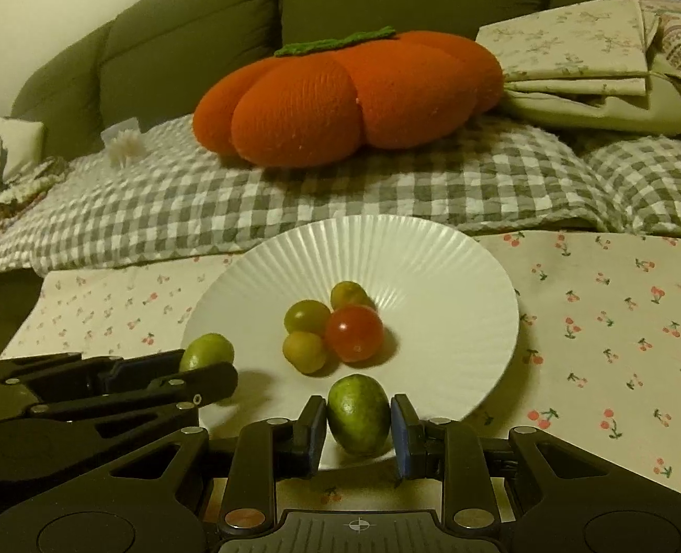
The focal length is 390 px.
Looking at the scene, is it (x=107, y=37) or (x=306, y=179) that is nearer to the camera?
(x=306, y=179)

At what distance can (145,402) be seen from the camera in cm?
12.8

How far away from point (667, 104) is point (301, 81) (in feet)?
1.407

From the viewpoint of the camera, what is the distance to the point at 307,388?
23.4cm

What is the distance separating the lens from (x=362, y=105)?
32.0cm

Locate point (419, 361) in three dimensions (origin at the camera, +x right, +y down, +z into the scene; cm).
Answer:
(4.7, 5.1, 22.6)

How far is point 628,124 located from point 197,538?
0.535 meters

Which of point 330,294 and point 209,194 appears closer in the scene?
point 330,294

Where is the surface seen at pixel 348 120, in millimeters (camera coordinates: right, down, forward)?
(5, -137, 323)

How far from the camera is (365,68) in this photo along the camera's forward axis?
1.060 feet

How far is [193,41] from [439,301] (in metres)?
0.910

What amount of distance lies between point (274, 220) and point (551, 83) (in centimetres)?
38.4

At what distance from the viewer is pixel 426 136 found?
337mm

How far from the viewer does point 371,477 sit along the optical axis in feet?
0.601

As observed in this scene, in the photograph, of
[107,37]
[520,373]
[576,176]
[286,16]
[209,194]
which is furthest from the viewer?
[107,37]

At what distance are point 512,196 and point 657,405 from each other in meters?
0.210

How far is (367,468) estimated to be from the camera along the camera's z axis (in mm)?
188

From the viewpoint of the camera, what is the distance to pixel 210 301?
0.271 m

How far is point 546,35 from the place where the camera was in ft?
1.434

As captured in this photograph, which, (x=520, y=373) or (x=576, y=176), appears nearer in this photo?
(x=520, y=373)

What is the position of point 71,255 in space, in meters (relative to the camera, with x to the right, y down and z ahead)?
(-0.367, -0.036, 0.443)

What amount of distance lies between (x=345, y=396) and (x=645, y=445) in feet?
0.571

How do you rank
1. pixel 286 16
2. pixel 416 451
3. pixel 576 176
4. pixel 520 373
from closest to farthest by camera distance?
pixel 416 451 → pixel 520 373 → pixel 576 176 → pixel 286 16
